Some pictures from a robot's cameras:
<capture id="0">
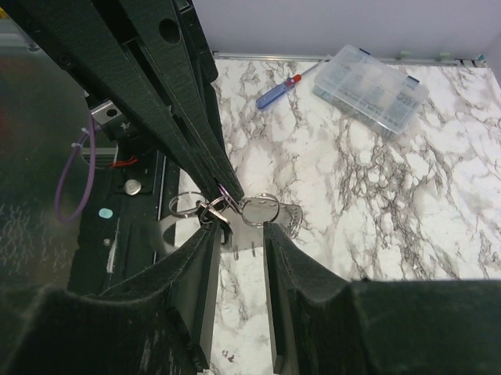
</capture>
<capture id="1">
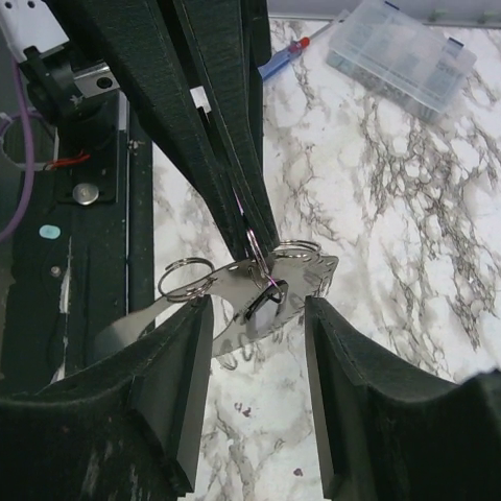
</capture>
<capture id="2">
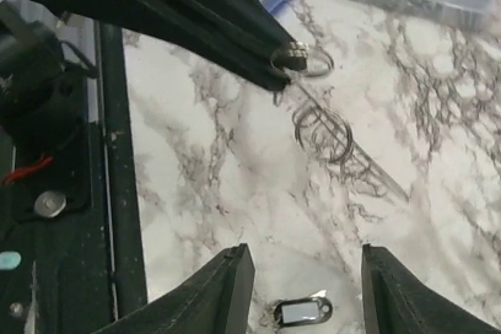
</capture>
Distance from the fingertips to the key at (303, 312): twenty-six centimetres.
